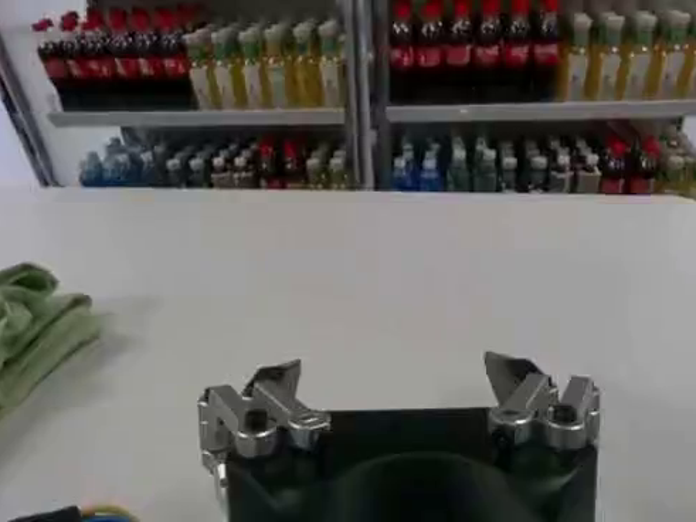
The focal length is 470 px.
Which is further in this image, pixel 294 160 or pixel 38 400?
pixel 294 160

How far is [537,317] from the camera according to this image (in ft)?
1.221

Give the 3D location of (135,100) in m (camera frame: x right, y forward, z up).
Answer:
(-0.602, 1.388, 0.457)

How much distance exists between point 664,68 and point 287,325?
1.184 meters

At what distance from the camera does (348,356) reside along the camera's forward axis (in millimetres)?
352

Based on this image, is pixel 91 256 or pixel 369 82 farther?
pixel 369 82

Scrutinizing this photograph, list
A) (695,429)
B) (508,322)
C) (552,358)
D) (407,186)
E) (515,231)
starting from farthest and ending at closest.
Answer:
(407,186), (515,231), (508,322), (552,358), (695,429)

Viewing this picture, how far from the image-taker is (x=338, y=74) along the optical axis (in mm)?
1234

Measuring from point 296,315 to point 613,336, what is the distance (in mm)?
253

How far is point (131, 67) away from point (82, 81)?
0.533 ft

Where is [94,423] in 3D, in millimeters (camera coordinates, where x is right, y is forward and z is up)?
(-167, 319, -107)

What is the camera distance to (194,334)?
39.2cm

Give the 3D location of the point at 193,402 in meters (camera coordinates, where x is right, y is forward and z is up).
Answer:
(-0.105, 0.328, -0.097)

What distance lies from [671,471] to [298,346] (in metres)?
0.256

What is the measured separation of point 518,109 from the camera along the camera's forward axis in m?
1.174

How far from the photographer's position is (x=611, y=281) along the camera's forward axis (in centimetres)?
40.6

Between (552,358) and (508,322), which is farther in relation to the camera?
(508,322)

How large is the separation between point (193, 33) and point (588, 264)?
1256 millimetres

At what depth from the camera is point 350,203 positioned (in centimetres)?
58.8

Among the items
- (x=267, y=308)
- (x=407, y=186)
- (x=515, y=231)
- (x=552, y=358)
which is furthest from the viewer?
(x=407, y=186)

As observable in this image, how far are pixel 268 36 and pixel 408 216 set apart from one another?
916 mm

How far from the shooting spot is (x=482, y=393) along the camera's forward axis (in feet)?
1.016

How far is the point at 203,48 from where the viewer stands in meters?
1.286
